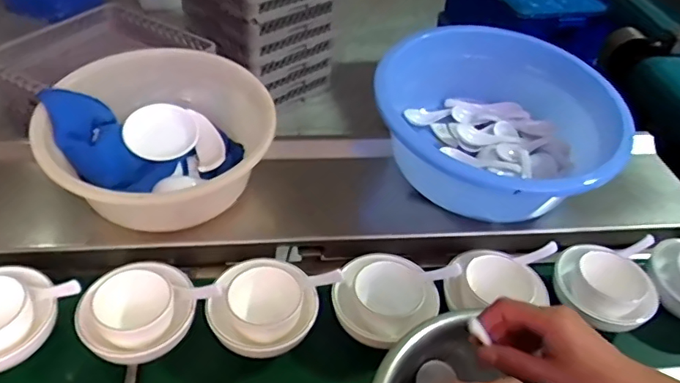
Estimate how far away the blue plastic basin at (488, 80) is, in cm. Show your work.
Edge pixels: (385, 124), (634, 124)
Real size ≈ 33.6 cm
Size in the image = 634 - 385 = 249 px
Focal length ≈ 540 px
Depth = focal length * real size / size in the image = 540 * 33.6 / 249 = 72.9 cm
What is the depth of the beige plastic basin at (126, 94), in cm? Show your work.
Edge pixels: (29, 133), (275, 133)
Real size ≈ 30.5 cm
Size in the image = 275 - 29 = 246 px
Depth = focal length * real size / size in the image = 540 * 30.5 / 246 = 67.0 cm
